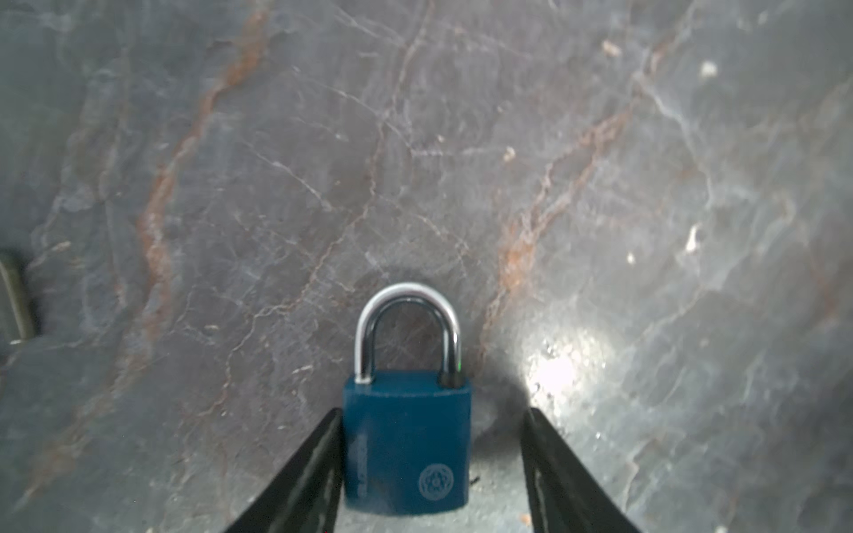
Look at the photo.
Input: What's the spacing between the jaw tips and the blue padlock at pixel (405, 443) in inches?
Output: 0.6 inches
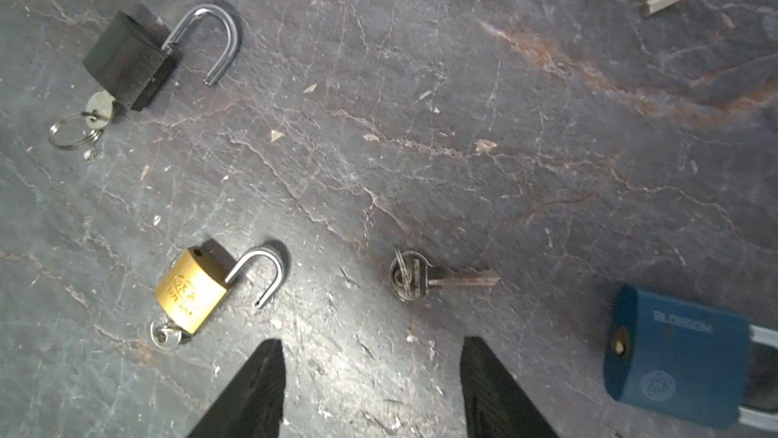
Input: What's the spacing between the jaw tips and the closed blue padlock at pixel (675, 358)?
A) 10.9 inches B) 17.9 inches C) 4.1 inches D) 6.7 inches
Output: C) 4.1 inches
